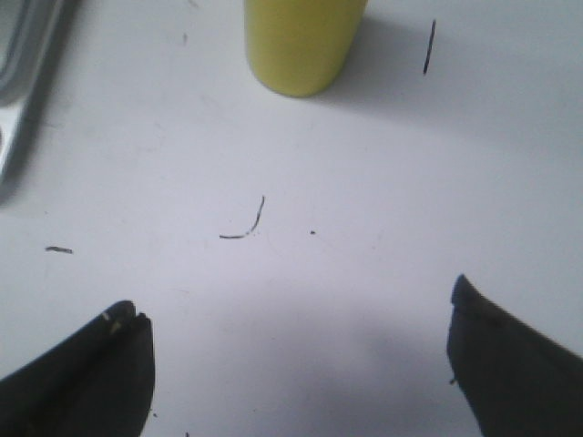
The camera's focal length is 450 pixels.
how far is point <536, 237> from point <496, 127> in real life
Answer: 7.7 cm
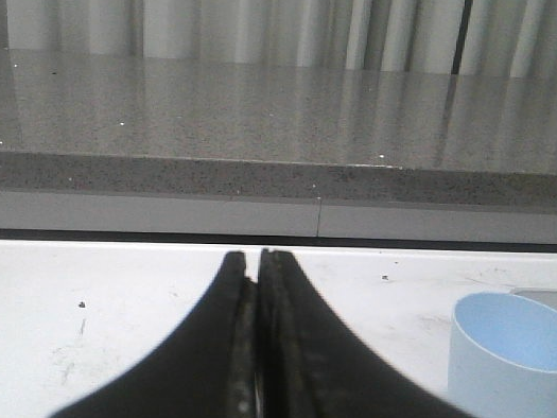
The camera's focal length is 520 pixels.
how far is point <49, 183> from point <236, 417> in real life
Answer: 50.6 cm
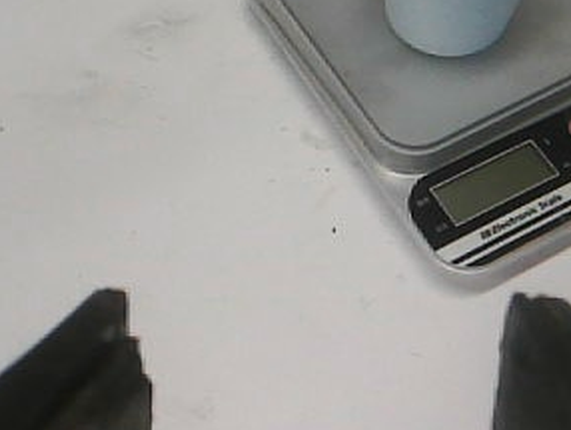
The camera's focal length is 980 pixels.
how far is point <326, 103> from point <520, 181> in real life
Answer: 9.4 cm
